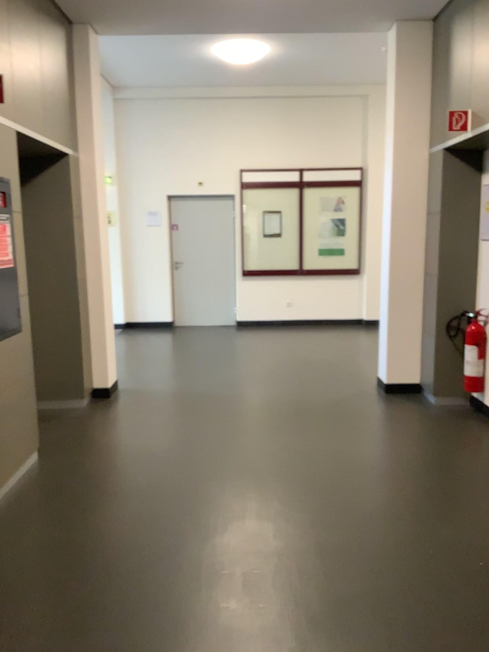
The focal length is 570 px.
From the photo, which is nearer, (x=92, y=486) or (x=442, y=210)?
(x=92, y=486)

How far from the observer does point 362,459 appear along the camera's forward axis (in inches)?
144

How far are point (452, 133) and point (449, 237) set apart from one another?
33.4 inches

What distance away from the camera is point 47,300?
180 inches

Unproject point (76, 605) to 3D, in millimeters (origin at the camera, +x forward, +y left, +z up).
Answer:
(2261, 664, -1105)

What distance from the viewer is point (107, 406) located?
479 centimetres

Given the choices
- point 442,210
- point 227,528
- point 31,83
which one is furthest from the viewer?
point 442,210

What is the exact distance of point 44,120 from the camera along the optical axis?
403cm

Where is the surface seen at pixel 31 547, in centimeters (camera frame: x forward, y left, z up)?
(266, 99, -103)

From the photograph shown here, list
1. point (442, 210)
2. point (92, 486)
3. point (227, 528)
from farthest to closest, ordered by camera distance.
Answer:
point (442, 210)
point (92, 486)
point (227, 528)

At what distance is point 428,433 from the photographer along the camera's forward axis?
410cm

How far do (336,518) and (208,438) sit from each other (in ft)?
4.46

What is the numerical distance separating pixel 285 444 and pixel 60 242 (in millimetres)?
2405

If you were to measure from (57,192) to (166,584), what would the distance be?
3299 millimetres

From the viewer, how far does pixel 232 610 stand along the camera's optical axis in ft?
7.27

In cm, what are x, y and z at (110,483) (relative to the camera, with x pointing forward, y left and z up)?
(334, 78, -92)

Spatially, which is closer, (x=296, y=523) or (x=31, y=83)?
(x=296, y=523)

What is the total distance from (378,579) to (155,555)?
0.99 m

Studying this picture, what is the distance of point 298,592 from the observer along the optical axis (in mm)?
2321

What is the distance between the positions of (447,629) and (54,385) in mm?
3469

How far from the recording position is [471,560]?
2.52 m

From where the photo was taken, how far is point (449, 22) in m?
4.22
